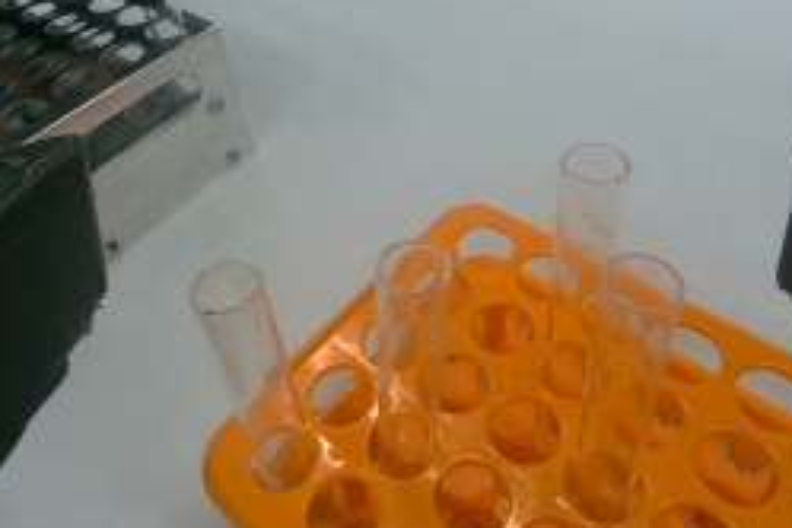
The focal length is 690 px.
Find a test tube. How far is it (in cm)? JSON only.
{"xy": [230, 297], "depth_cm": 14.3}
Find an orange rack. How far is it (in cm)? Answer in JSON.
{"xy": [787, 456], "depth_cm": 16.4}
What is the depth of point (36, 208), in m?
0.073
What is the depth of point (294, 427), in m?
0.166
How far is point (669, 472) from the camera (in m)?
0.164
